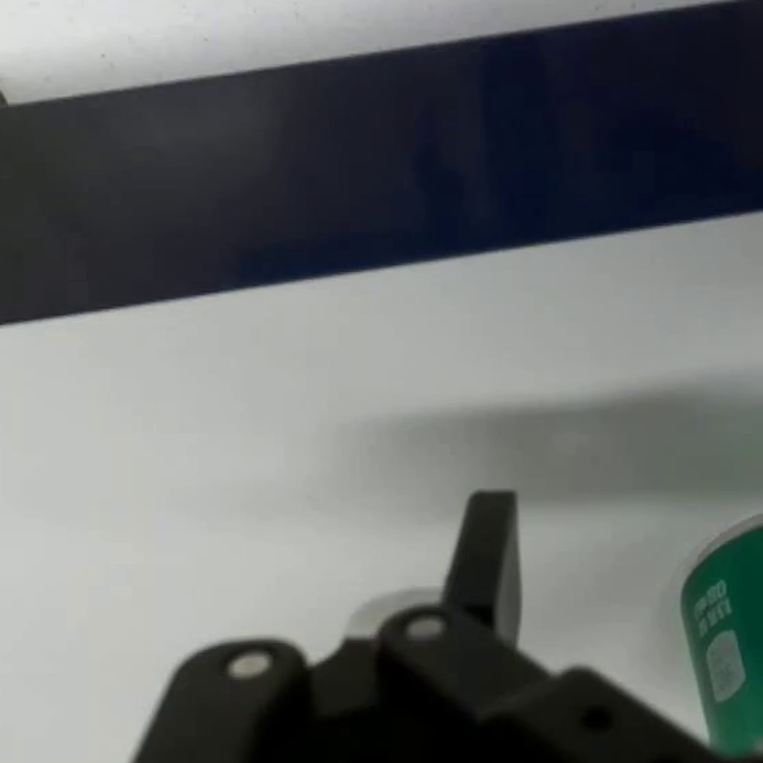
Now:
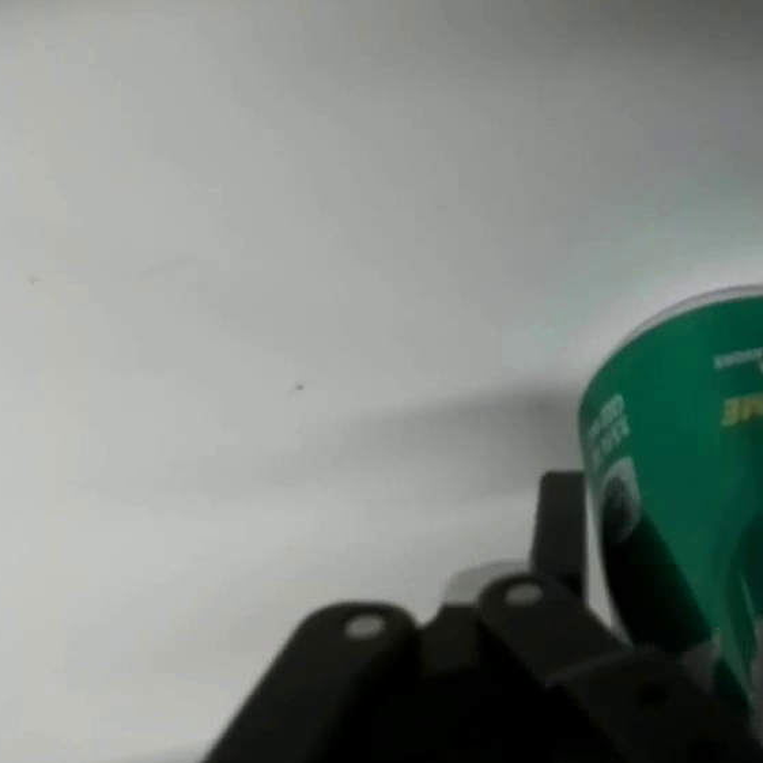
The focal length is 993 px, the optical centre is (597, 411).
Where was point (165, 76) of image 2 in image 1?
[437, 385]
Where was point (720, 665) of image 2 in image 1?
out of view
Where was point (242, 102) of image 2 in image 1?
[482, 400]
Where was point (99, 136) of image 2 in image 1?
[383, 417]
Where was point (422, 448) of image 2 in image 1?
[547, 615]
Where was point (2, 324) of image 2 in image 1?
[276, 526]
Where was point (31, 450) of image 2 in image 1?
[264, 610]
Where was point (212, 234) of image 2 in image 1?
[438, 474]
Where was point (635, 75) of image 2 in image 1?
[742, 388]
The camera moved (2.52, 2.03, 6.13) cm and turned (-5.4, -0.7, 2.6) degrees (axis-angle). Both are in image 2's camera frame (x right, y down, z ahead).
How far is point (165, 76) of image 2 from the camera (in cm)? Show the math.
Match in image 1: (437, 385)
Lens distortion: small
Corrected for the turn = (437, 385) rotated by (5.4, 0.7, -2.6) degrees = (445, 298)
Disparity in x = 445 - 165 = 280 px
Pixels from centre = 445 - 597 = -152 px
Depth = (focal length × move right - pixels from centre × move ahead) / disparity = (993 × 2.52 - (-152) × 6.13) / 280 = (2502.36 - (-931.76)) / 280 = 3434.12 / 280 = 12.3 cm
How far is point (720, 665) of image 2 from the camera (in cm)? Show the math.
Match in image 1: out of view, so can't triangulate
Depth by eye ≈ 13.4 cm
